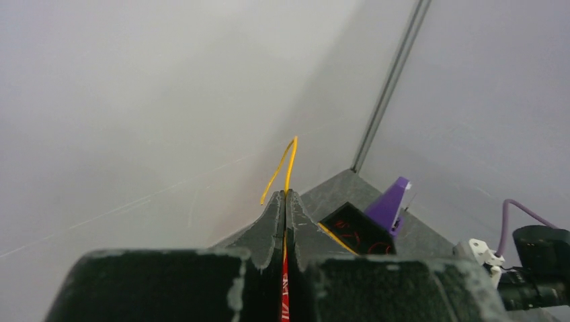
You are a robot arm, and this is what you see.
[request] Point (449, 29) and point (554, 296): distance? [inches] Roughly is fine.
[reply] 24 inches.
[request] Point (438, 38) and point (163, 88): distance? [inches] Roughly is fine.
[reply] 27 inches.
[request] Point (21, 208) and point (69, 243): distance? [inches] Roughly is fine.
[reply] 4 inches.
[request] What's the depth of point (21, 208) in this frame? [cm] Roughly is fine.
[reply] 36 centimetres.
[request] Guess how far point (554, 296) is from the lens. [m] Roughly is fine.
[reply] 0.43 metres.
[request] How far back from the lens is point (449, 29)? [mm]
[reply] 712 millimetres.
